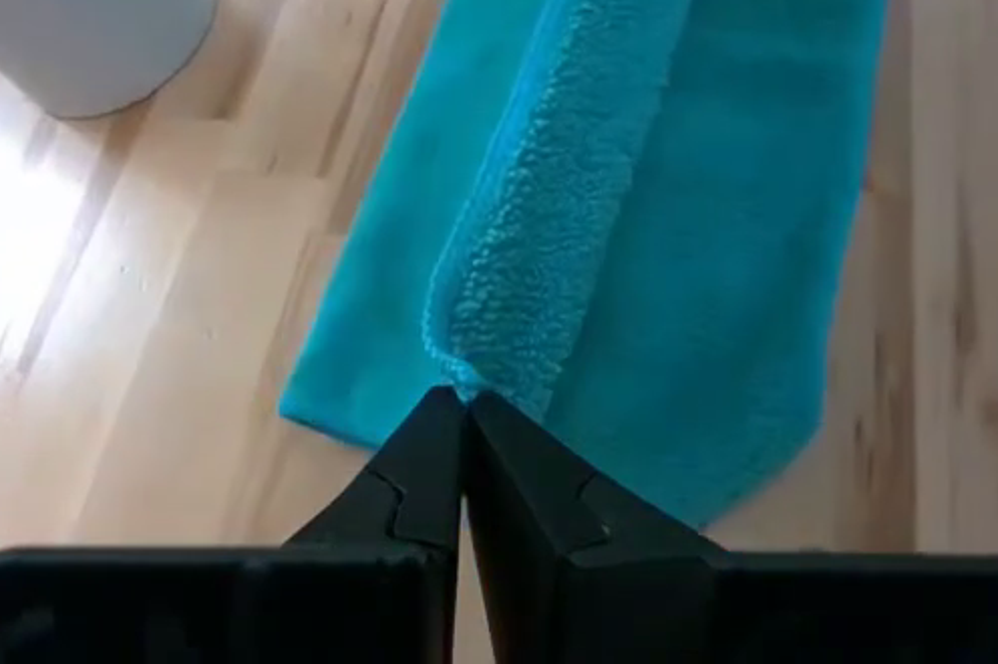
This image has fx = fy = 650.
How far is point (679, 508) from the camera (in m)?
0.16
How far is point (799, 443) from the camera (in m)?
0.16
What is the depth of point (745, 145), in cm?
19.1
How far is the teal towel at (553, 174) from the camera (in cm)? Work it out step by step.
Real size ≈ 14.0 cm
Edges: (393, 136), (844, 245)
Apparent size = √((844 - 393)² + (245 - 136)²) = 464 px
Distance = focal length × real size / apparent size = 650 × 14.0 / 464 = 19.6 cm
